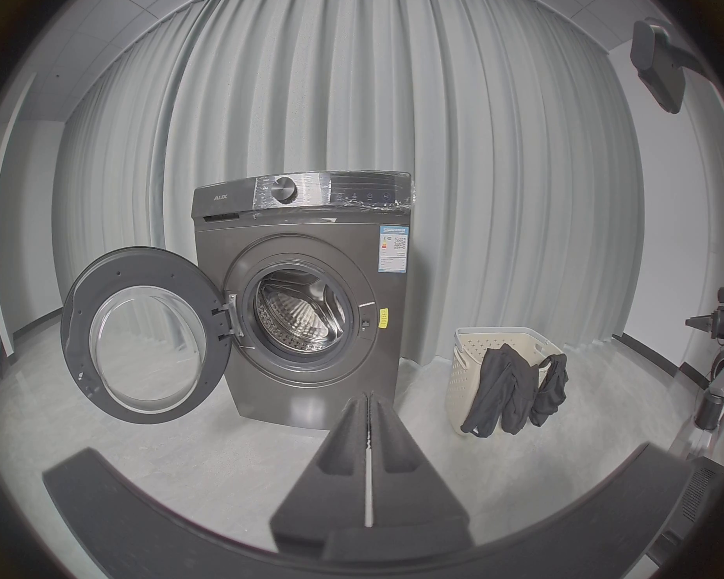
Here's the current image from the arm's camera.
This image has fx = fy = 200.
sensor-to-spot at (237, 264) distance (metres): 0.50
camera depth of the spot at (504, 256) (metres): 0.89
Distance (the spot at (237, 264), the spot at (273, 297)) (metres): 0.24
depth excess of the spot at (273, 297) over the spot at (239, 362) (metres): 0.14
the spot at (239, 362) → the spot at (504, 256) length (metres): 1.23
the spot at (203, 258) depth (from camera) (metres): 0.49
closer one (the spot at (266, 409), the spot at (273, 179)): spot at (273, 179)
